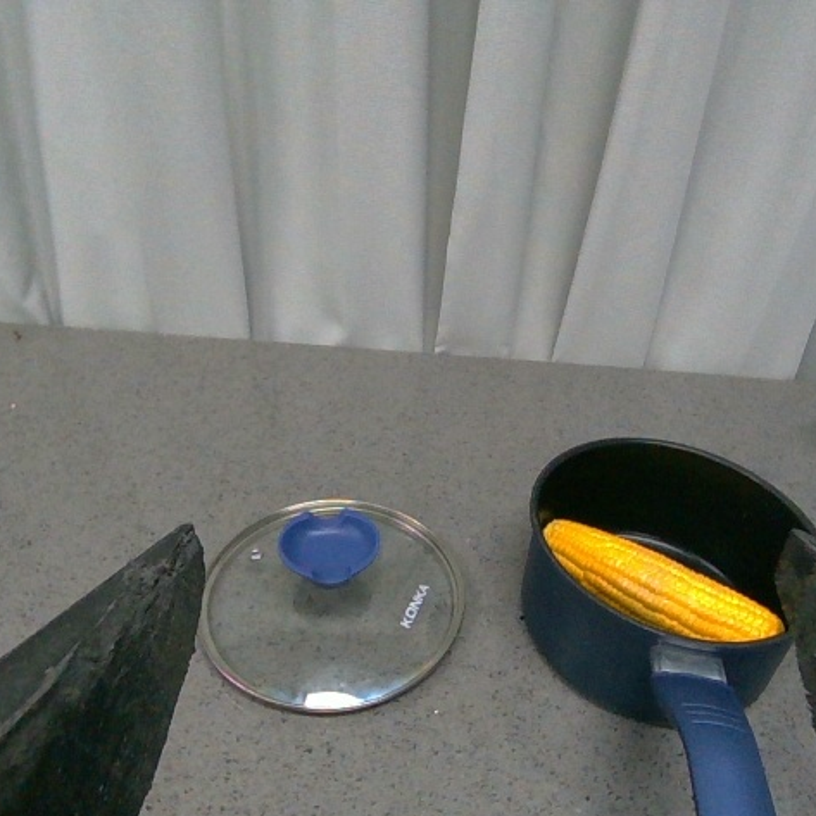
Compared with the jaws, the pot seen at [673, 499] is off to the right.
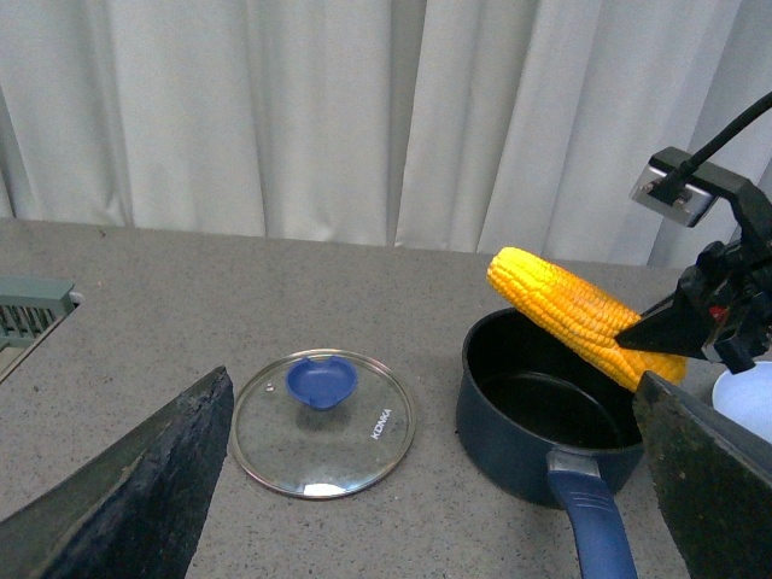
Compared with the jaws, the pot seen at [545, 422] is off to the right.
